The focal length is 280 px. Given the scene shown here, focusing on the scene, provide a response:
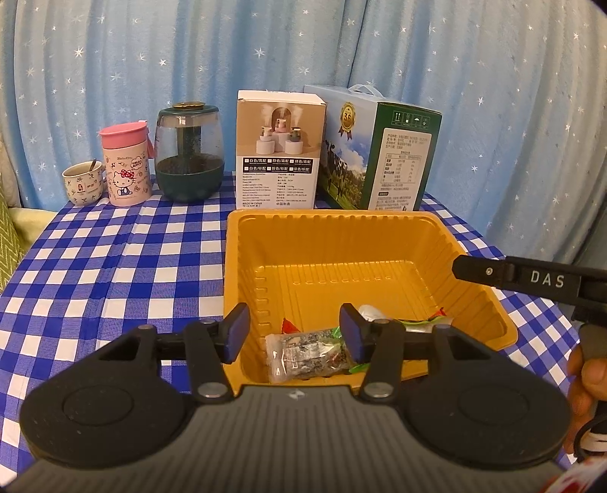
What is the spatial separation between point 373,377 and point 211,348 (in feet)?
0.160

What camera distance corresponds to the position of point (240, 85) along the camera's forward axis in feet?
2.129

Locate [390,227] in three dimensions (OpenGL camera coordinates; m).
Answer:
(0.121, 0.016, -0.348)

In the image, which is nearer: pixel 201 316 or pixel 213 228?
pixel 201 316

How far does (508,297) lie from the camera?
0.334 metres

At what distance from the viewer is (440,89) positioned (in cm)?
61.0

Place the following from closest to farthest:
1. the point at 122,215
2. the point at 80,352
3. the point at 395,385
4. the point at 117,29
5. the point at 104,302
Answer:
the point at 395,385
the point at 80,352
the point at 104,302
the point at 122,215
the point at 117,29

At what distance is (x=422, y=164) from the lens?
15.82 inches

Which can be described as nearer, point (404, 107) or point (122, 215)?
point (404, 107)

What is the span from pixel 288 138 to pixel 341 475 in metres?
0.424

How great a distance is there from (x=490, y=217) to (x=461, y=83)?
0.519 meters

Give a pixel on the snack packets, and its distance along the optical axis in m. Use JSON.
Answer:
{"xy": [307, 350], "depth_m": 0.208}

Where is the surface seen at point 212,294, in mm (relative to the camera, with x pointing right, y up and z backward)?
(-92, -61, -301)

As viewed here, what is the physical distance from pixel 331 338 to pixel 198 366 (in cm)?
16.1

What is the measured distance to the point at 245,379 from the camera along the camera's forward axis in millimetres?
166

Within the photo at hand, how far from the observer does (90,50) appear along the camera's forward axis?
50.4 centimetres

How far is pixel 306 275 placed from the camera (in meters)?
0.338

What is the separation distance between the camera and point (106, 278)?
29.1 centimetres
